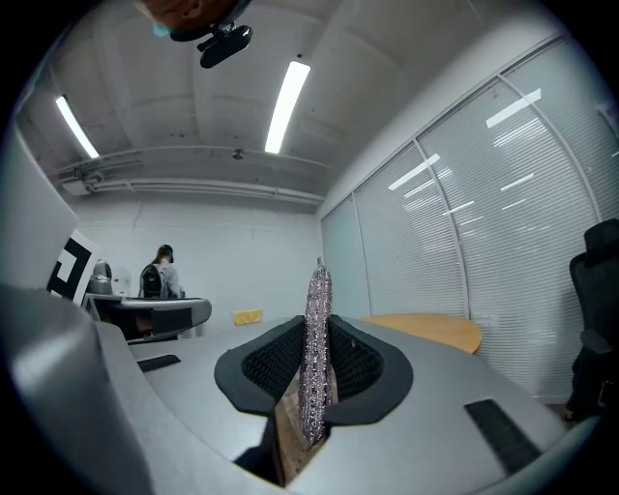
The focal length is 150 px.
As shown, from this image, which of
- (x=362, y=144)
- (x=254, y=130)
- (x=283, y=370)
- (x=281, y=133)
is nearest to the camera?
(x=283, y=370)

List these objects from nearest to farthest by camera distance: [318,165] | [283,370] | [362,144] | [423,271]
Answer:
[283,370]
[423,271]
[362,144]
[318,165]

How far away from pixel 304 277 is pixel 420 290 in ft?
6.460

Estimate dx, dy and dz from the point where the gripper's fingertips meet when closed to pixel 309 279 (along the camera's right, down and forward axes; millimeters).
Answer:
(-117, 575, 2602)

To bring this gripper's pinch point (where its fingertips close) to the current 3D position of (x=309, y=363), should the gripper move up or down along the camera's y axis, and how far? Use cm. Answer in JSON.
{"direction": "down", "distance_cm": 2.4}

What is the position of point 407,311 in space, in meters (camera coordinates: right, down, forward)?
(0.869, 0.616, 1.180)

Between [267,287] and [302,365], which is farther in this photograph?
[267,287]

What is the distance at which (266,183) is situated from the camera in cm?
266.5

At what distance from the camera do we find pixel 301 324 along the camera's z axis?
96mm

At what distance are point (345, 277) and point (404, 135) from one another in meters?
1.940

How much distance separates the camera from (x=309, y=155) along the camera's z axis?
8.658ft

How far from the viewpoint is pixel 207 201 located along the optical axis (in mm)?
2362

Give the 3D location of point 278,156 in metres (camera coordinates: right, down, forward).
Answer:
(-0.715, -1.727, 2.478)

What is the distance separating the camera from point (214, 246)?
2.254 meters

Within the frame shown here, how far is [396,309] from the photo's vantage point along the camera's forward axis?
4.267 ft

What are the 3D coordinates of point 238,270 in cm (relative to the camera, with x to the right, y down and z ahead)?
(-132.3, 40.5, 231.8)

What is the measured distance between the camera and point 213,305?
2.004 meters

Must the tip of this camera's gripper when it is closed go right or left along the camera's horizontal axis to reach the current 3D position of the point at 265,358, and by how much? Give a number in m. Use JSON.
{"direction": "left", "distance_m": 0.018}

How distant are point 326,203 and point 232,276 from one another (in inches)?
84.59

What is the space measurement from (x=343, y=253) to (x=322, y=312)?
2.122 metres

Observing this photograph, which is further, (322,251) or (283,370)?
(322,251)

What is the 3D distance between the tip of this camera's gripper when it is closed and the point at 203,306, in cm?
14.2

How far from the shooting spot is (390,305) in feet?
4.499

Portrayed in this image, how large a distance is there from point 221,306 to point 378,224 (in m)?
2.610

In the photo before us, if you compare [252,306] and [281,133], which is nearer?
[281,133]

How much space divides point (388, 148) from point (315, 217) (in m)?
1.990

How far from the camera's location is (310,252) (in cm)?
287.7
